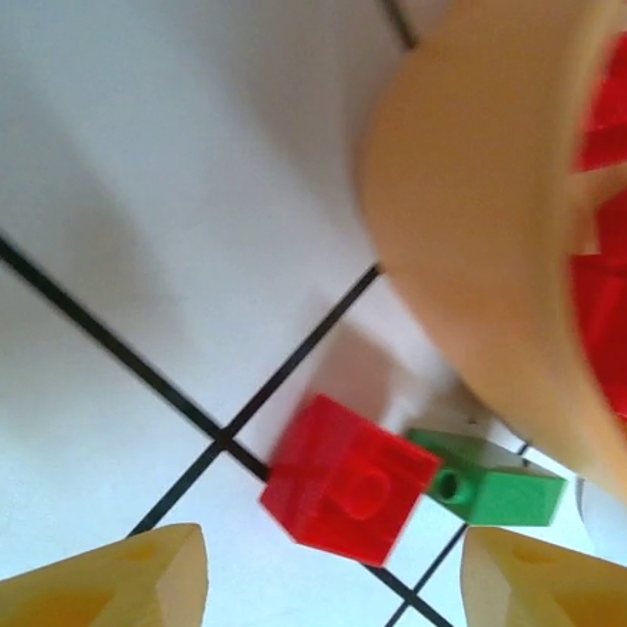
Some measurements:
estimated width of the loose red brick at pixel [350, 480]: 3.8 cm
straight-line distance the green brick at pixel [493, 485] to the loose red brick at pixel [350, 480]: 4.4 cm
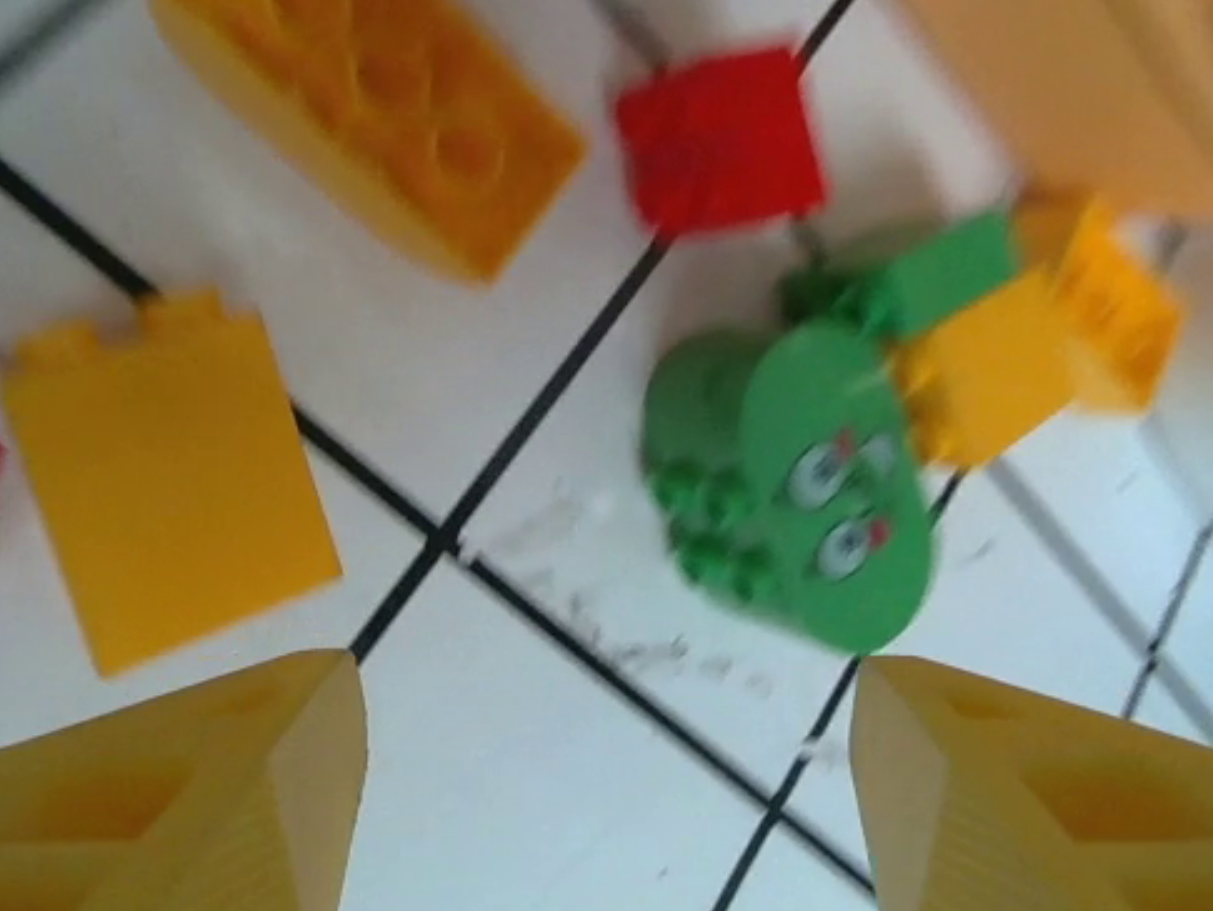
estimated width of the red brick: 3.6 cm
